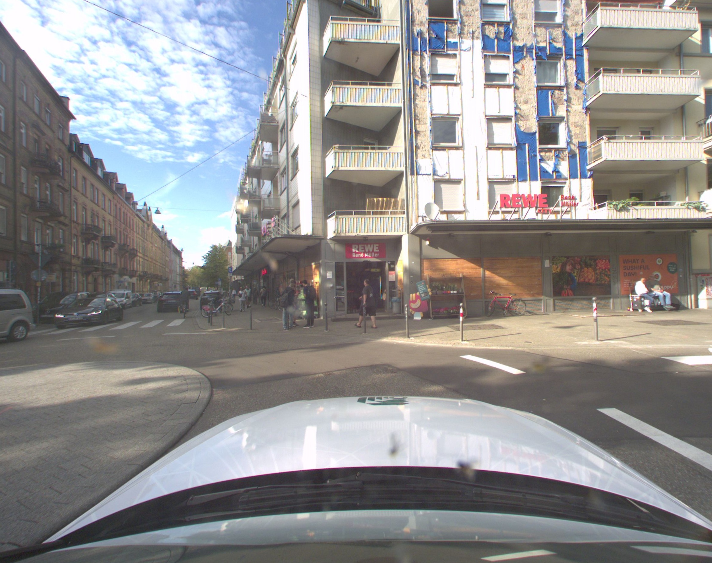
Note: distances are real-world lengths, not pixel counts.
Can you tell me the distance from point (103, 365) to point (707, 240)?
72.8ft

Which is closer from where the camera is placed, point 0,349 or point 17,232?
point 0,349

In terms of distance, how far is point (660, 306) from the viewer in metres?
12.0

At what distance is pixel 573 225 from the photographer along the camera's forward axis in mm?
10963

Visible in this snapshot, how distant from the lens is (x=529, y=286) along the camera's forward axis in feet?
41.6

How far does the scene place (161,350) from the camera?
26.8 ft

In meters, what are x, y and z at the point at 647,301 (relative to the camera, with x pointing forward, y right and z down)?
(11.97, 12.25, 0.82)

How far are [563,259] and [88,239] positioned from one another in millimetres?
45350

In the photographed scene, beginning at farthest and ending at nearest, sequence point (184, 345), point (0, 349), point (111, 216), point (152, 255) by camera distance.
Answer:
point (152, 255)
point (111, 216)
point (0, 349)
point (184, 345)

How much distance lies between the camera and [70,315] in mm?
15538

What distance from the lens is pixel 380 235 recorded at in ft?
42.6

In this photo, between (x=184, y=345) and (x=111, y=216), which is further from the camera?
(x=111, y=216)

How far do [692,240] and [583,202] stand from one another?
5.44 metres

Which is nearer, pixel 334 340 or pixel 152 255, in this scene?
pixel 334 340

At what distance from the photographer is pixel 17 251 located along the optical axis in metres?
23.4

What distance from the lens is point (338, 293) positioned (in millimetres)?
13773

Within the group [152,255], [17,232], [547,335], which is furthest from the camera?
[152,255]

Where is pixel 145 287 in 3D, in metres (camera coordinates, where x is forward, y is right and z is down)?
(68.63, -44.14, 1.26)

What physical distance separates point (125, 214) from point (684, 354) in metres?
65.3

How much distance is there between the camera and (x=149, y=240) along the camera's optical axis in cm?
7237

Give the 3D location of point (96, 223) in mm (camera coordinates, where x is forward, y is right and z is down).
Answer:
(39757, -31257, -6922)

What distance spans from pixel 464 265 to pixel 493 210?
270 cm

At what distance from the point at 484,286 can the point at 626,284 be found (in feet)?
21.0
